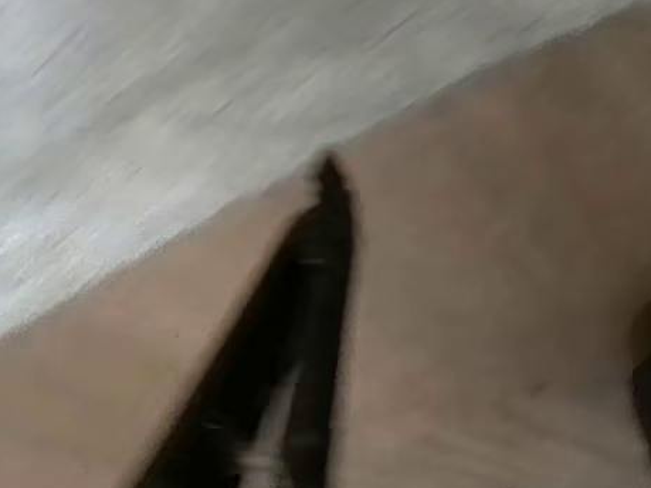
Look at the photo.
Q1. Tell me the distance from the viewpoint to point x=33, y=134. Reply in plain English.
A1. It's roughly 346 mm from the lens.

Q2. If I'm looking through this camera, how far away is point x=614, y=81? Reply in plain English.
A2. Roughly 377 mm from the viewpoint.

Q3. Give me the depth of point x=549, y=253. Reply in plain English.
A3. Depth: 476 mm.

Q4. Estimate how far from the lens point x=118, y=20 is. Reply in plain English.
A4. Roughly 309 mm.

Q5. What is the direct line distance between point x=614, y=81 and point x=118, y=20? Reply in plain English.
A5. About 199 mm.

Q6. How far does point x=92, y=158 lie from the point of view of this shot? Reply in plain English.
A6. Point x=92, y=158 sits about 361 mm away.

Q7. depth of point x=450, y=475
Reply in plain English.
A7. The depth is 708 mm.

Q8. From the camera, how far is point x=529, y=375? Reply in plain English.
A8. 590 mm from the camera.

